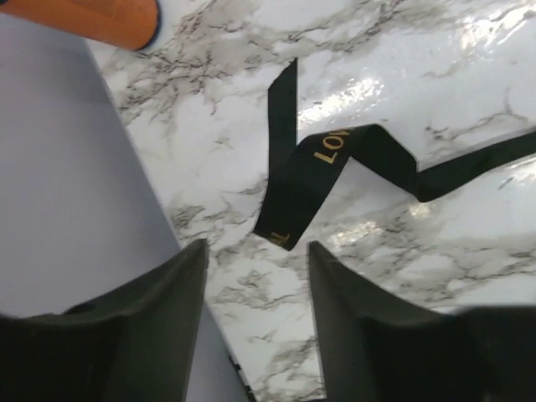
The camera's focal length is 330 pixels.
(1) How much further along its pointing direction must the tool tip go to reach the level of the small orange bottle at 127,24?
1) 10.4 cm 2) 18.5 cm
Solution: 2) 18.5 cm
(2) In which direction and by how much should the end effector translate sideways to align with the small orange bottle at 127,24?
1) 10.3 cm to the right 2) 10.3 cm to the left
Solution: 2) 10.3 cm to the left
